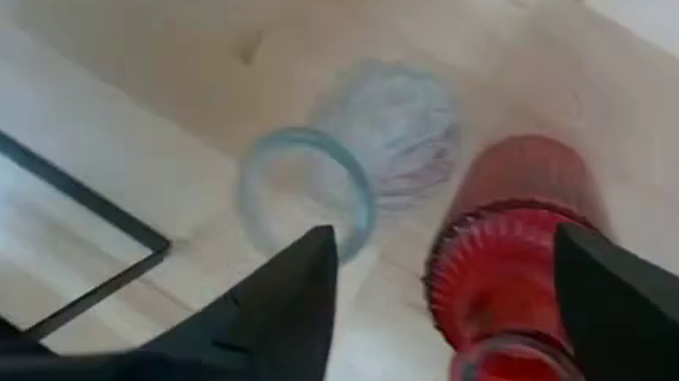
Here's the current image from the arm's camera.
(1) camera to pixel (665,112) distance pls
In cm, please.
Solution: 19.0
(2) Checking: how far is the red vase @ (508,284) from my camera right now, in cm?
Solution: 12.3
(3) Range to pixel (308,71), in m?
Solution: 0.242
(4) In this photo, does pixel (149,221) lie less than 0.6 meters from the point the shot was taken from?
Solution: Yes
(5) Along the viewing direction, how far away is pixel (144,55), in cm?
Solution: 27.4
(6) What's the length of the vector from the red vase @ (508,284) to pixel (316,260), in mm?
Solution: 58
